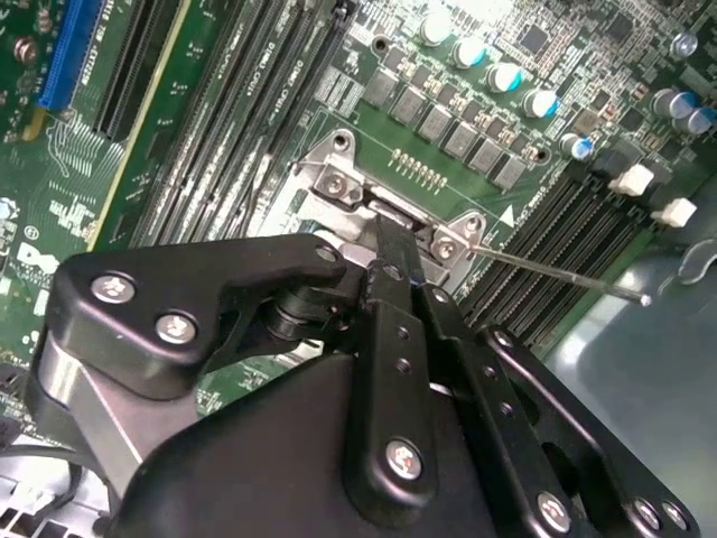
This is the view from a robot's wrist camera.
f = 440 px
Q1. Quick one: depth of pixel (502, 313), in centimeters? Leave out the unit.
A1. 17.9

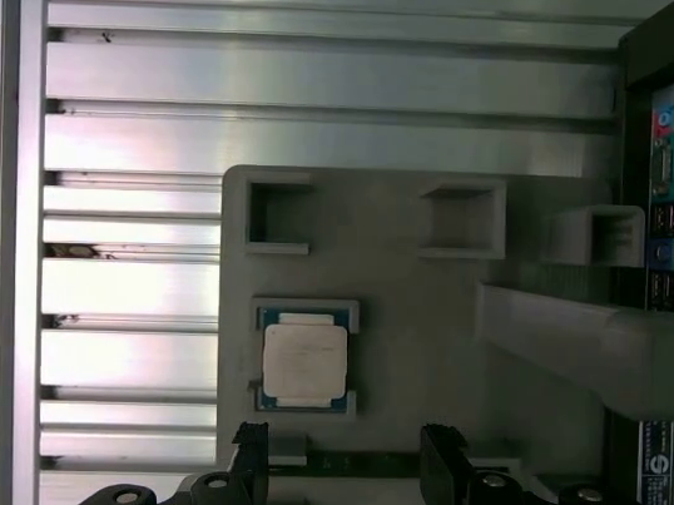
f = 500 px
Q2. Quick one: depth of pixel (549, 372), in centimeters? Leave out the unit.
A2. 28.0

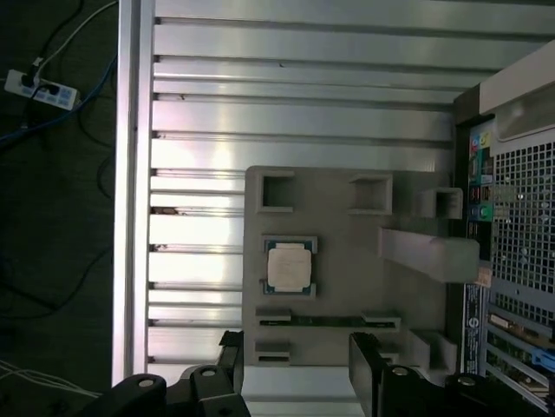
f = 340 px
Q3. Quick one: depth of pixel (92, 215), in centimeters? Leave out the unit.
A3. 116.6

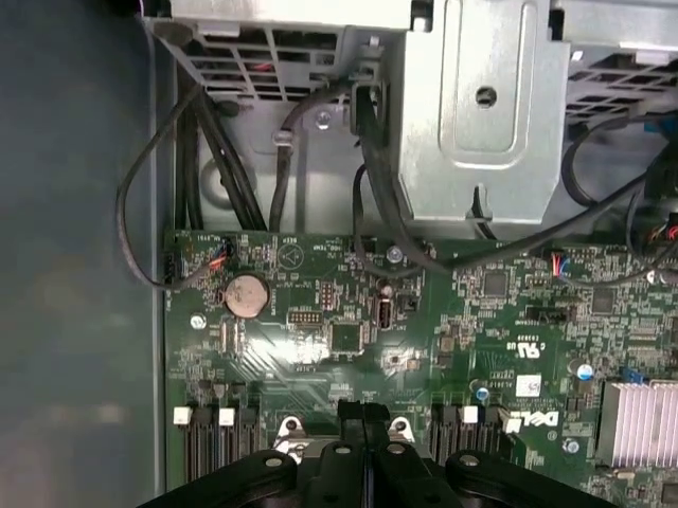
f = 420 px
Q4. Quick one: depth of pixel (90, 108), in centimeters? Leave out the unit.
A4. 13.8

